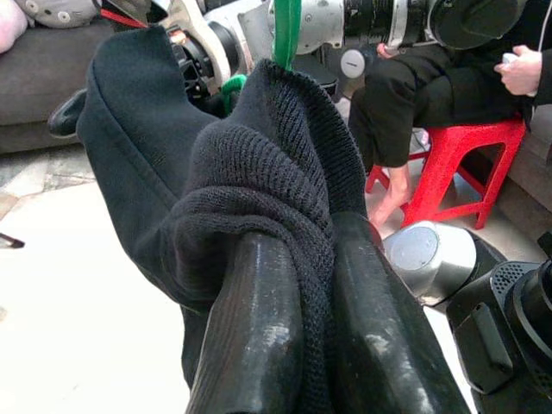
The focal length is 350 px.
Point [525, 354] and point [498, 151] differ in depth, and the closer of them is point [525, 354].
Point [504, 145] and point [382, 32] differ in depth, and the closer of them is point [382, 32].
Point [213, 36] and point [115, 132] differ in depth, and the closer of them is point [115, 132].
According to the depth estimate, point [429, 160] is 1.039 m from the camera.
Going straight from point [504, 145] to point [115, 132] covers 1.143 m.
